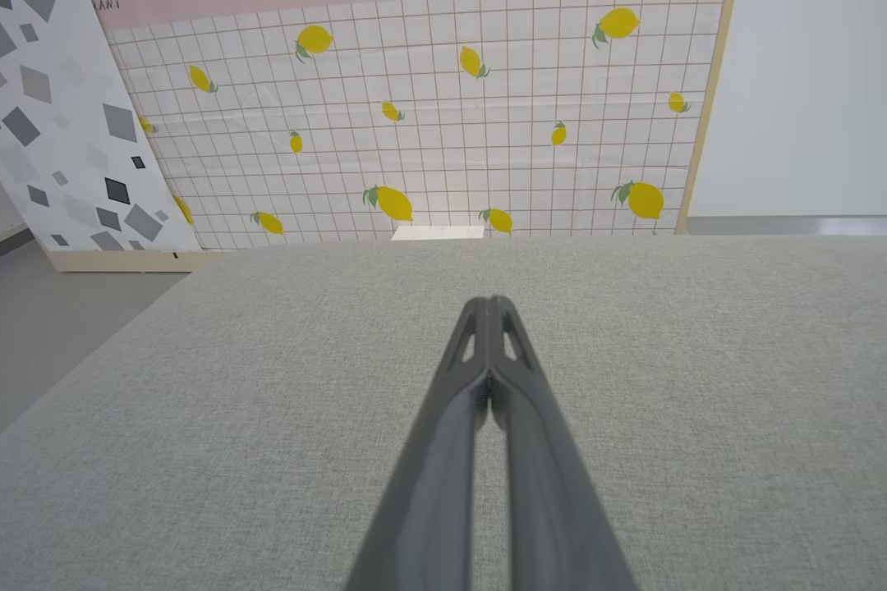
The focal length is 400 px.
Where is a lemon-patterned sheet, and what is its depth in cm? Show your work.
Pixel: (351, 120)
Endpoints: (145, 130), (700, 110)
Span in the image = √((700 − 145)² + (130 − 110)²) = 555 px
Actual span ≈ 127.1 cm
Distance = focal length × actual span / span in the image = 400 × 127.1 / 555 = 91.6 cm
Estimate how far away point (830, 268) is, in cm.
36.2
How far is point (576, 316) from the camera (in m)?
0.320
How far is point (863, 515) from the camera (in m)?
0.183
